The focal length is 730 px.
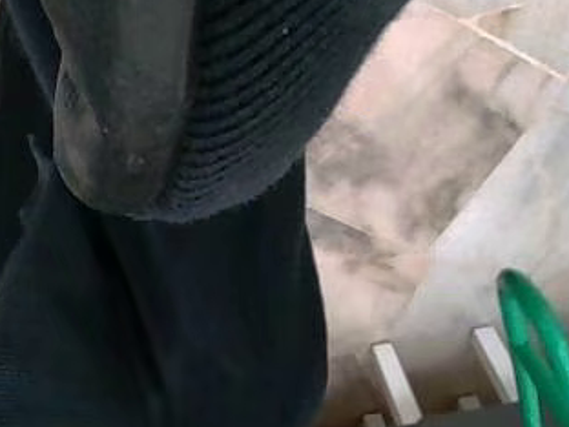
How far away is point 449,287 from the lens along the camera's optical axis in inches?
49.12

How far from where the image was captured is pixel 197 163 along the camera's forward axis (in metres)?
0.073

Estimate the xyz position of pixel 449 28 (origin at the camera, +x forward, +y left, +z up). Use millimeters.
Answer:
(900, -196, 224)

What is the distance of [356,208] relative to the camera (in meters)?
1.070

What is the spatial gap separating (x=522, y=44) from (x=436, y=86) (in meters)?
0.113

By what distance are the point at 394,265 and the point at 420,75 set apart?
0.351 metres

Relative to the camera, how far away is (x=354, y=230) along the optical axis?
1.099 metres

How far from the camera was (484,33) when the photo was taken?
0.919 m

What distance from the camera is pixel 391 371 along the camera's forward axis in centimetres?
126.8

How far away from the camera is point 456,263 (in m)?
1.207

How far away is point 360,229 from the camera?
43.25 inches

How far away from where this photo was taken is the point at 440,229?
3.741 ft

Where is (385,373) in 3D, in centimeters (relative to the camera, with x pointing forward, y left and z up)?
(126.3, -16.9, -27.2)

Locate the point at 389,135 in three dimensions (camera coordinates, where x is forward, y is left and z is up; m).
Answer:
(0.993, -0.138, 0.105)
